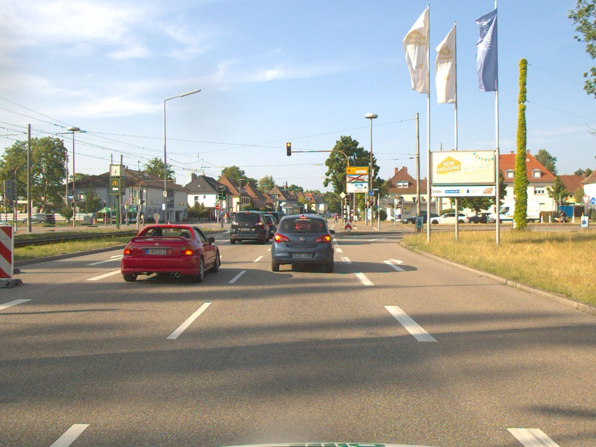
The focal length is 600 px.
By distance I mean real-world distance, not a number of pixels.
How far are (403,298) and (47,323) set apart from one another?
20.3 ft

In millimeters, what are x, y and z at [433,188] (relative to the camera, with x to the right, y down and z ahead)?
(6599, -1628, 29133)

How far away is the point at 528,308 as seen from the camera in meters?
10.2

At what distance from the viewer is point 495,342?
24.3 feet

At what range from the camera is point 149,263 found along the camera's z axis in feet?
40.5

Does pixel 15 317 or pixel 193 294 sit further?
pixel 193 294

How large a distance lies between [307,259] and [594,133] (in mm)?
8944

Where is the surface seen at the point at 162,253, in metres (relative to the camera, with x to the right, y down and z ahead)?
(-2.81, 0.59, 12.50)

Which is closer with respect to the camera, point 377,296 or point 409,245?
point 377,296

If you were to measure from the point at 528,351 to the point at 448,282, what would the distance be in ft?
23.2

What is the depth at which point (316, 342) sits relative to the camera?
286 inches

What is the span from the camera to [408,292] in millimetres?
12201

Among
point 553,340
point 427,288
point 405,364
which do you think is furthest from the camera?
point 427,288

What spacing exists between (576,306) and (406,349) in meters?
5.05

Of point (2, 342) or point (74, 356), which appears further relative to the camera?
point (2, 342)

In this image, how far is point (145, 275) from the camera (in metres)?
12.9

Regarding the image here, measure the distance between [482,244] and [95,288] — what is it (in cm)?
2066

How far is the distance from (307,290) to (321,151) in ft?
140

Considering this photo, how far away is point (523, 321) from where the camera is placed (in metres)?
9.01

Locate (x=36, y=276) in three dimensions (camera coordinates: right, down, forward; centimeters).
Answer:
(-621, 119, 1437)

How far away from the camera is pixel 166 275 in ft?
42.5

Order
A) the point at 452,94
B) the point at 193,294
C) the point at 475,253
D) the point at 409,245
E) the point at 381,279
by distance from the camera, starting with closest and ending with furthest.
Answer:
the point at 193,294 < the point at 381,279 < the point at 475,253 < the point at 409,245 < the point at 452,94

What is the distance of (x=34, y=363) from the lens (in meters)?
6.05
